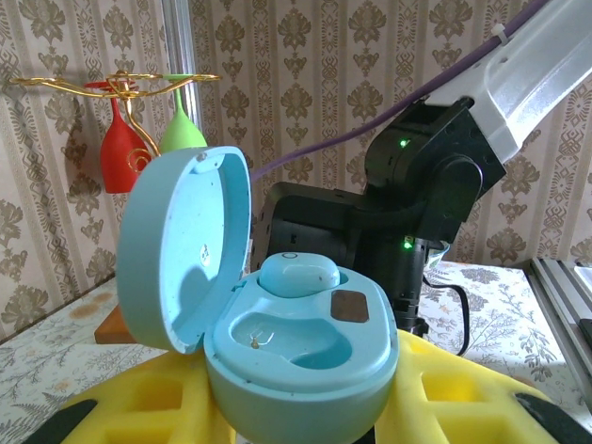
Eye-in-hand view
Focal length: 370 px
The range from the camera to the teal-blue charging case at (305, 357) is 3 inches.
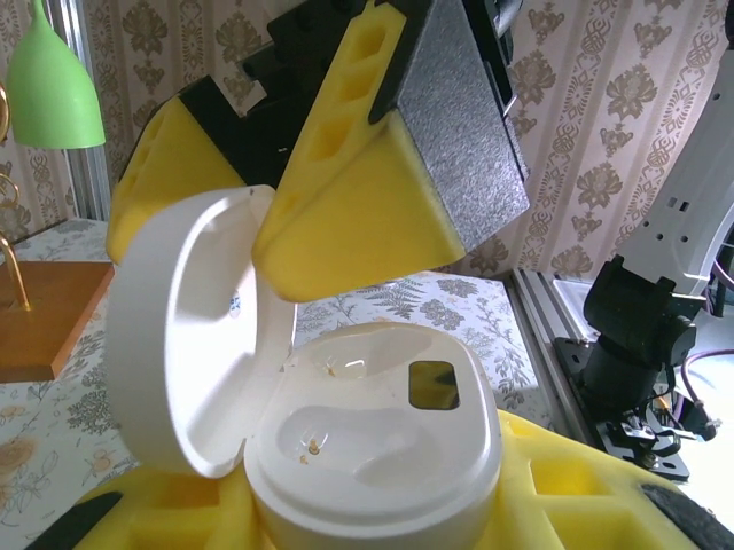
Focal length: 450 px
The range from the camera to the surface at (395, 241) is 3 inches.
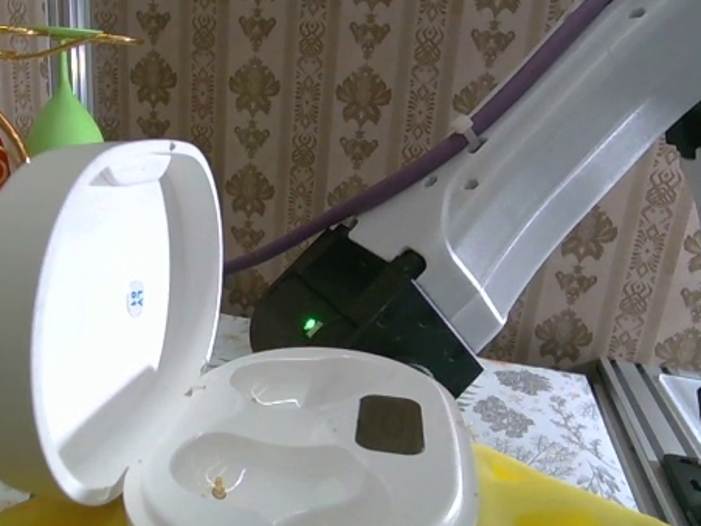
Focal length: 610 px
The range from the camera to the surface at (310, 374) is 4 inches.
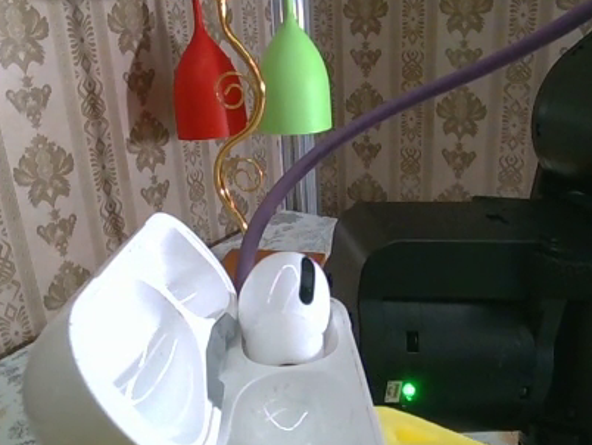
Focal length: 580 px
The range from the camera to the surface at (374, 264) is 6 inches.
